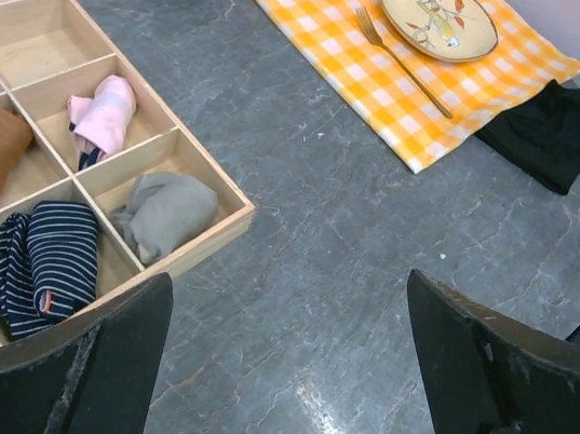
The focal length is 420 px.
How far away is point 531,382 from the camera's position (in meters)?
0.069

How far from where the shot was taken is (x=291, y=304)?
1.337 ft

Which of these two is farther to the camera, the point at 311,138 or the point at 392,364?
the point at 311,138

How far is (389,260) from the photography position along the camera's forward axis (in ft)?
1.499

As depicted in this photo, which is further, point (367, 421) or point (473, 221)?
point (473, 221)

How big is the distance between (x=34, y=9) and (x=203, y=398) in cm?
44.0

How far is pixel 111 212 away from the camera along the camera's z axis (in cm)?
38.3

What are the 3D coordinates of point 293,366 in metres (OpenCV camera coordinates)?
(0.003, 0.136, 0.380)

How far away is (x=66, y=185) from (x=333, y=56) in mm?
386

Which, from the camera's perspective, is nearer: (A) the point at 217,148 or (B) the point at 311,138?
(A) the point at 217,148

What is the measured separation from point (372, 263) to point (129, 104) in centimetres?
30.0

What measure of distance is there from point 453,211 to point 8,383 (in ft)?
1.675

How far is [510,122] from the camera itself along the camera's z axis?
0.590 m

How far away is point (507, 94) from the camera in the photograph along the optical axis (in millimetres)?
627

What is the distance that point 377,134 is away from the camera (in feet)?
1.771

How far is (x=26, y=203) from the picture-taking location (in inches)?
13.59

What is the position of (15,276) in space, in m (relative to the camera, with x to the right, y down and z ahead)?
(-0.210, 0.046, 0.322)

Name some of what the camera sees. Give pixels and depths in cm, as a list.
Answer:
- dark striped roll (43, 253): 32.5 cm
